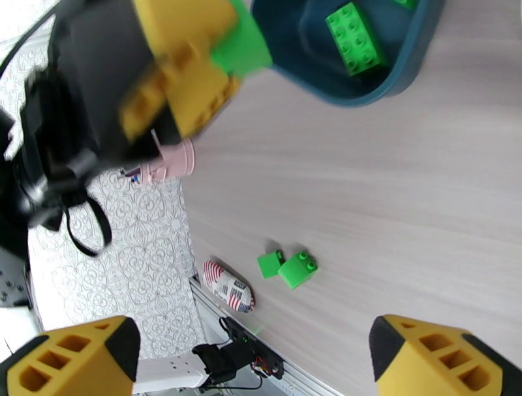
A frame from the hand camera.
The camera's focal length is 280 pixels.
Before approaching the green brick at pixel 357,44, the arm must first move 0.078 m to the right and 0.113 m up.
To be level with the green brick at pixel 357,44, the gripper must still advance 0.161 m.
